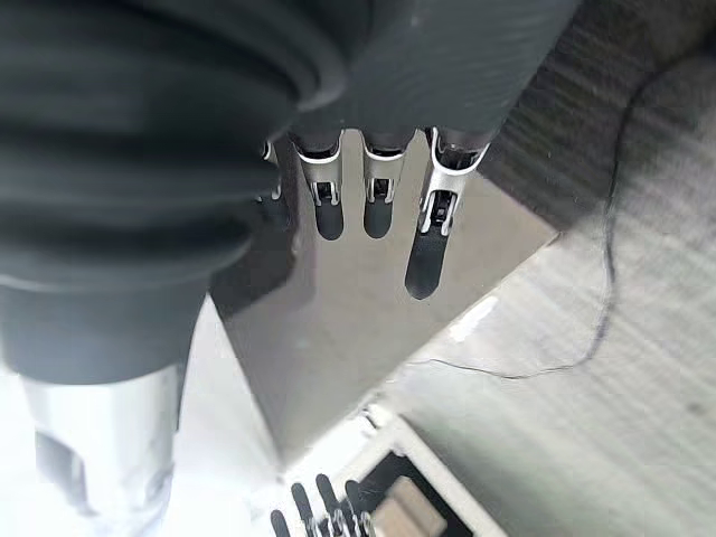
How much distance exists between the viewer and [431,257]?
14.9cm

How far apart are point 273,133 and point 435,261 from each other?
0.104 meters

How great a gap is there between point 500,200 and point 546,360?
433 millimetres

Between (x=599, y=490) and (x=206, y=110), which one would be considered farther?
(x=599, y=490)

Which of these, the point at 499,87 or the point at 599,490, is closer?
the point at 499,87

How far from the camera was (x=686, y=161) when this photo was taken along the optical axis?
1.597ft

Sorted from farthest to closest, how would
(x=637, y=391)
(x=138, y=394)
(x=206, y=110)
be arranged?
(x=637, y=391), (x=138, y=394), (x=206, y=110)

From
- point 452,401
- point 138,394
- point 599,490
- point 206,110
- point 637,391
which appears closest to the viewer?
point 206,110

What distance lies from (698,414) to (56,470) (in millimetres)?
954

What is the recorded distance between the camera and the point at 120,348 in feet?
0.191

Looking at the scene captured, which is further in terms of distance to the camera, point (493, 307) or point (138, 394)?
point (493, 307)

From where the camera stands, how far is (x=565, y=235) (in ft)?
2.232

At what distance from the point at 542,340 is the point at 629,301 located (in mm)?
235

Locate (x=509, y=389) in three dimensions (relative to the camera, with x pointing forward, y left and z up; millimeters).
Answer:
(1045, -497, -295)

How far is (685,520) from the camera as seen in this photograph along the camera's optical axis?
2.609ft

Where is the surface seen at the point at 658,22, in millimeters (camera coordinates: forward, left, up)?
(432, -402, 339)

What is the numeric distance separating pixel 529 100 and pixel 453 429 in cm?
123.6

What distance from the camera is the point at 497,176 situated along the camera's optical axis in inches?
28.49

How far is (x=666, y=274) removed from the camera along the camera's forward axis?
0.582 metres

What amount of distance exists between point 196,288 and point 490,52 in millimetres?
70

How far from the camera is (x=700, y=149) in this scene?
18.42 inches

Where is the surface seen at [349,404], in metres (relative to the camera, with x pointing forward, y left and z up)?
(0.477, -0.012, -0.155)

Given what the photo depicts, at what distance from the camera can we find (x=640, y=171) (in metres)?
0.536
